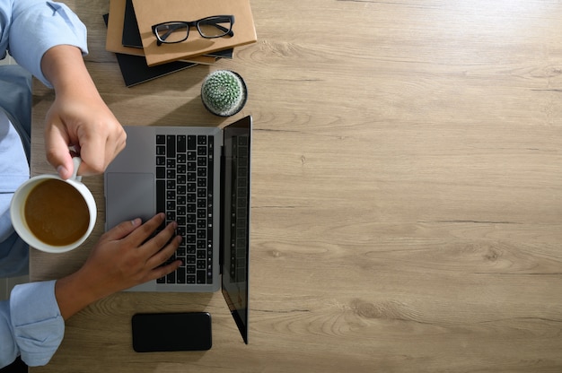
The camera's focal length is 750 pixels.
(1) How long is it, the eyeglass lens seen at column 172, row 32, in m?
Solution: about 0.05 meters
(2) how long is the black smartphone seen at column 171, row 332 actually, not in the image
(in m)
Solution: about 0.13 meters
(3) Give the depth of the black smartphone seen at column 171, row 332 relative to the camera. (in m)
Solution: about 1.30 meters
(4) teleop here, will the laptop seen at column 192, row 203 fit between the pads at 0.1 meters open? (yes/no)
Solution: no
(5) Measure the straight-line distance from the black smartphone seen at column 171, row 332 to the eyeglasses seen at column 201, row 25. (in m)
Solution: about 0.53 meters
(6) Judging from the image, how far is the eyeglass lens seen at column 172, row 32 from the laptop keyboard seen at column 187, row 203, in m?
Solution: about 0.29 meters
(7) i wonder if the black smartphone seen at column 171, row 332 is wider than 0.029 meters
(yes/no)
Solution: yes
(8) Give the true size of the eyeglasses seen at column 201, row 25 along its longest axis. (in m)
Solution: about 0.13 meters
